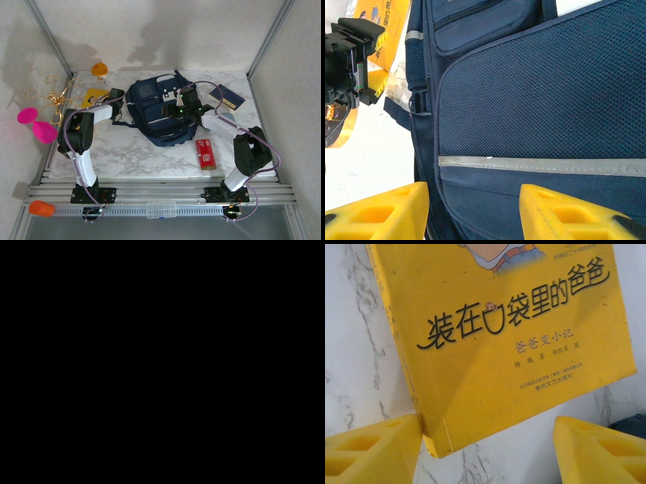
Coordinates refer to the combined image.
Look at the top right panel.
Q1. State whether the backpack seen at (544, 100) appears left or right of the gripper.
A1. Right.

Q2. How far does the hand need to go straight ahead to be even with the backpack seen at (544, 100)? Round it.
A2. 7 centimetres.

Q3. up or down in the cam view to aim at the backpack seen at (544, 100)
A3. Up.

